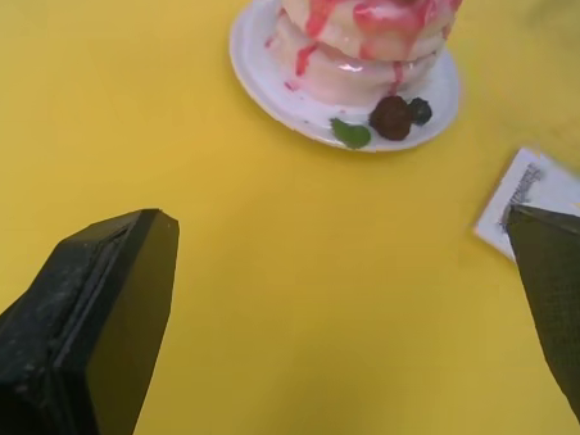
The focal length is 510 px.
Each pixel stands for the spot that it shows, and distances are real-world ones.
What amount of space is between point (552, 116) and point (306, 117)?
0.485 ft

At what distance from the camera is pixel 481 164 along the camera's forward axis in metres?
0.232

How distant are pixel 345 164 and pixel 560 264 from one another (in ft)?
0.444

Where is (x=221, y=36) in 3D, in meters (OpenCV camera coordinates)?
(-0.033, -0.087, 0.238)

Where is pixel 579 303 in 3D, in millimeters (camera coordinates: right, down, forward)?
(44, 13, 76)

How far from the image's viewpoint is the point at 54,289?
0.067 metres

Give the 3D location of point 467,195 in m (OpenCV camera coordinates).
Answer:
(0.077, -0.009, 0.218)

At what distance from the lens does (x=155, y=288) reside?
0.088m

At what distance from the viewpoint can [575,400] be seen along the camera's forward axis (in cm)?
7.9

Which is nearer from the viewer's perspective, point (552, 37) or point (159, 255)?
point (159, 255)

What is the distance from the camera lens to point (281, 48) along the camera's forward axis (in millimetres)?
210

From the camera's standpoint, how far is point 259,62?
21.3cm

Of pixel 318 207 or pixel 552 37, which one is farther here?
pixel 552 37

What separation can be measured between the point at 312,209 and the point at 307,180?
1.4cm

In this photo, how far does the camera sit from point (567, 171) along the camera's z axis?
0.794 feet

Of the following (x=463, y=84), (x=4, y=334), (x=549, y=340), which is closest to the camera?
(x=4, y=334)

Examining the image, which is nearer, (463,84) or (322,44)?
(322,44)

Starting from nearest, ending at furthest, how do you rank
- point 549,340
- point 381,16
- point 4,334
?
point 4,334, point 549,340, point 381,16

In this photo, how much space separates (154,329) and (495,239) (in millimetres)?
158

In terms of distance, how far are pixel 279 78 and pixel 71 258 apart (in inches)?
6.20

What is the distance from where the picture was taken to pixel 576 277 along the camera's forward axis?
7.6 cm

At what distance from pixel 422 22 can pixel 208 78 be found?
9.5cm

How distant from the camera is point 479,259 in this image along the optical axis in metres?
0.200
